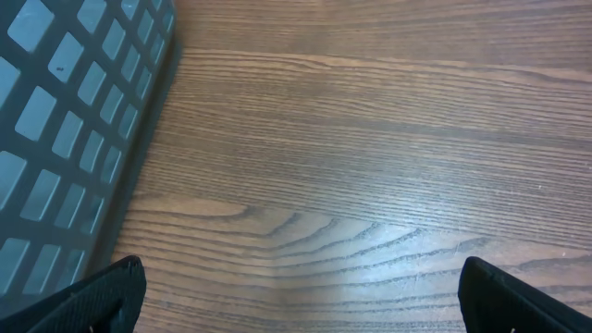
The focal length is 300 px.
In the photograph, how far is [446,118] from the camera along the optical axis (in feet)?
0.851

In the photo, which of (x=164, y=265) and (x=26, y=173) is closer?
(x=26, y=173)

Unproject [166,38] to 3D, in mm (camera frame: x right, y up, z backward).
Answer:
(-116, 115, -265)

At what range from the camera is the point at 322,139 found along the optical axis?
263mm

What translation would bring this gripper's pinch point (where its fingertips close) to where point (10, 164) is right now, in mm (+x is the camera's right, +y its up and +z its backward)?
(-127, 35, -37)

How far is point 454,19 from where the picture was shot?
302 millimetres

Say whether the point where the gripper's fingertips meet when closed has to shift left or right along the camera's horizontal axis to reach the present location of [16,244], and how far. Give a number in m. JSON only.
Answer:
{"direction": "left", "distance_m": 0.131}

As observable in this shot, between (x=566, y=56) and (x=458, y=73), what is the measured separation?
3.89 inches

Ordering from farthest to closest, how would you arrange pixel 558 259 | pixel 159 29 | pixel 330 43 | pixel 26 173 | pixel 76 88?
pixel 330 43
pixel 159 29
pixel 558 259
pixel 76 88
pixel 26 173

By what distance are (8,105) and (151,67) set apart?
12.8cm

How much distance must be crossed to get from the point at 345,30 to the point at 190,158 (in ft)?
0.659

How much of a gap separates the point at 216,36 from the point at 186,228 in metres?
0.206

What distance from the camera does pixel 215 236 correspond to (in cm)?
23.9

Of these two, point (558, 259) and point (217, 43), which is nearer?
point (558, 259)

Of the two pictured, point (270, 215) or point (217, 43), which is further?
point (217, 43)

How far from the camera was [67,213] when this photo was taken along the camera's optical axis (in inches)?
6.68

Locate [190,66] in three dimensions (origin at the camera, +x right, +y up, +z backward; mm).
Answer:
(-111, 105, -309)

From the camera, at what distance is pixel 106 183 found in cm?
20.4

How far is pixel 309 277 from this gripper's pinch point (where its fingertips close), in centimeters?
13.4

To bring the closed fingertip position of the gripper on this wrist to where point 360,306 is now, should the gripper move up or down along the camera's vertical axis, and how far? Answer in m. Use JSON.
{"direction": "down", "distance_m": 0.064}

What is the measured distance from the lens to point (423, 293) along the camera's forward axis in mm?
210

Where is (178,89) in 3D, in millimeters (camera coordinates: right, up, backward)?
(-119, 78, -299)

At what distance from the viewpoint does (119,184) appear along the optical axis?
0.764ft

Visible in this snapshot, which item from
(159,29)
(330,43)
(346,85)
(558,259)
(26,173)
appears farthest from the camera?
(330,43)

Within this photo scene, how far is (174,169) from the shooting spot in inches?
10.41

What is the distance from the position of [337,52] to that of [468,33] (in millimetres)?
130

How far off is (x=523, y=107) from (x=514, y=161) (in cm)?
5.4
